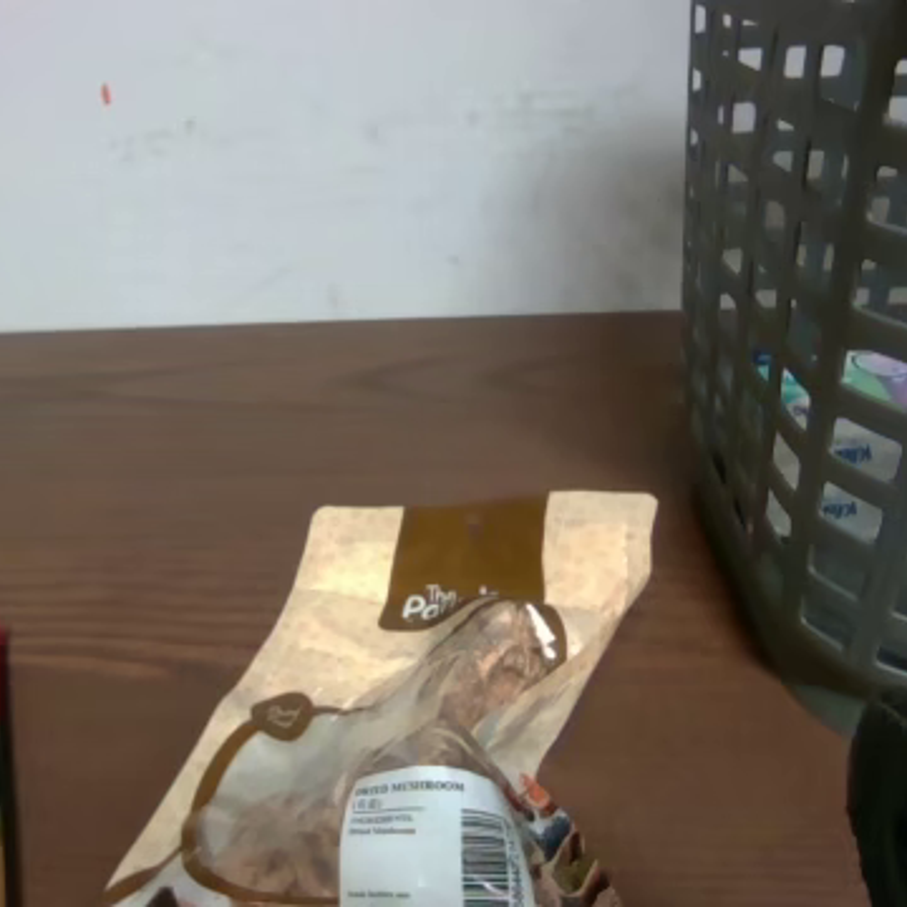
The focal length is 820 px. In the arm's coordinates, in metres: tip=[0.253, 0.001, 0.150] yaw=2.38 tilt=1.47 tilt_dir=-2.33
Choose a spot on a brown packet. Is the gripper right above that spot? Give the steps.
Brown packet: at (359, 797)
Going straight down, the gripper lands: below the picture
Offset right in the picture ≈ -0.010 m
Offset up in the picture ≈ 0.077 m
Picture right, in the arm's axes = (cos(yaw), sin(yaw)) = (cos(2.38), sin(2.38)) = (-0.724, 0.690)
Picture up, in the arm's axes = (-sin(yaw), cos(yaw)) = (-0.690, -0.724)
Move = offset right * picture right + offset up * picture up = -0.010 * (-0.724, 0.690) + 0.077 * (-0.690, -0.724) = (-0.046, -0.063) m
Target = tip + move = (0.253, 0.001) + (-0.046, -0.063) = (0.207, -0.062) m
Length of the move = sqrt((-0.046)^2 + (-0.063)^2) = 0.078 m
Lined up (within 0.02 m)? 0.078 >= 0.02, so no
